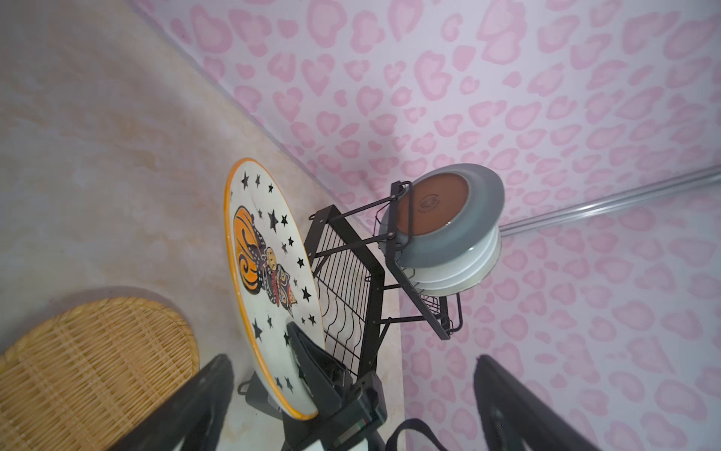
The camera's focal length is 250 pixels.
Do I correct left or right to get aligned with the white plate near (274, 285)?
left
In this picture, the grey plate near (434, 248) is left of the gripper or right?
right
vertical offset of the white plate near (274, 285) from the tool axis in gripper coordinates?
down by 2.6 inches
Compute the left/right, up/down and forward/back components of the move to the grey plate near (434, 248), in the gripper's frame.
right by 5.1 inches, down by 4.3 inches, forward by 10.2 inches
